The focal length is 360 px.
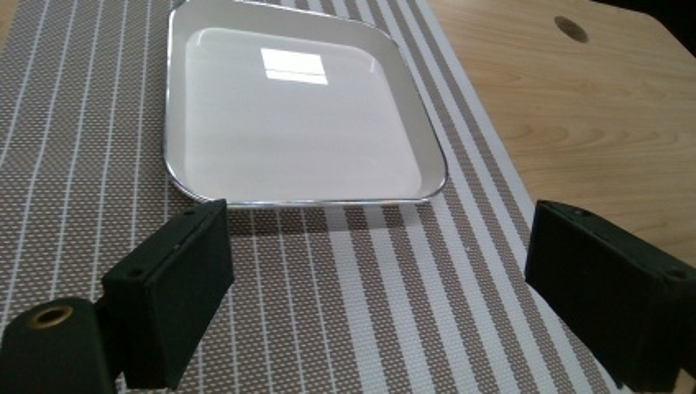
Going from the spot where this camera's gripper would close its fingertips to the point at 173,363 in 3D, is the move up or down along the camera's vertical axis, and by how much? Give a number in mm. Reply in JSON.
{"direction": "down", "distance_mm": 23}

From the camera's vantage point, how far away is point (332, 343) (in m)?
0.156

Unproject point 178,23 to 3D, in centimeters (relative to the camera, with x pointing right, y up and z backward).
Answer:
(-9.9, 10.1, -20.6)

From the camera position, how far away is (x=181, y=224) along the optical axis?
0.078 metres

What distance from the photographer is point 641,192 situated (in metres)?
0.294

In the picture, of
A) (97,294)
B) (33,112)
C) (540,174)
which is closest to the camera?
(97,294)

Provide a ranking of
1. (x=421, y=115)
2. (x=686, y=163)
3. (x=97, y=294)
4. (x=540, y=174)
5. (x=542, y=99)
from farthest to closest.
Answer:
1. (x=686, y=163)
2. (x=542, y=99)
3. (x=540, y=174)
4. (x=421, y=115)
5. (x=97, y=294)

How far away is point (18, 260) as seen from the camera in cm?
13.5

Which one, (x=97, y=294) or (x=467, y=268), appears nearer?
(x=97, y=294)

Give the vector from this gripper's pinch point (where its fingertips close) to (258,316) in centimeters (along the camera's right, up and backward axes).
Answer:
(-4.8, -4.3, -3.9)

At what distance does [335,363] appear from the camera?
0.152 metres

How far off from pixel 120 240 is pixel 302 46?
0.565ft

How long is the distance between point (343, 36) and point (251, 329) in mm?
210

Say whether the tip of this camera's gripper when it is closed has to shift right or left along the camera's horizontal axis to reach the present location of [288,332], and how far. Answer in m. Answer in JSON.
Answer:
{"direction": "left", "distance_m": 0.035}

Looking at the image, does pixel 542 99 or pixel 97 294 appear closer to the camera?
pixel 97 294

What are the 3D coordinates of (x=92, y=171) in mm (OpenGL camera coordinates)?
(-116, 12, -160)

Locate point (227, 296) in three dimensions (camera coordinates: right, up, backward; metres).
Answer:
(-0.052, -0.042, -0.152)

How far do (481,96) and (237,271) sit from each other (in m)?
0.239

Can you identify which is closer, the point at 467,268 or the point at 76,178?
the point at 76,178

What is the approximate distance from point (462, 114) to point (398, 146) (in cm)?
7.5

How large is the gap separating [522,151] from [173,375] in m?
0.273

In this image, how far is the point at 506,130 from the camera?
279 mm

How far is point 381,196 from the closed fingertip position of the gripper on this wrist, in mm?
92

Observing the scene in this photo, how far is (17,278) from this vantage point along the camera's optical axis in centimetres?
13.2

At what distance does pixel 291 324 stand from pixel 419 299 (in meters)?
0.066

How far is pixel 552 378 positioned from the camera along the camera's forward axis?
0.181 meters

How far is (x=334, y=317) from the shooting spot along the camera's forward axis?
16.2 cm
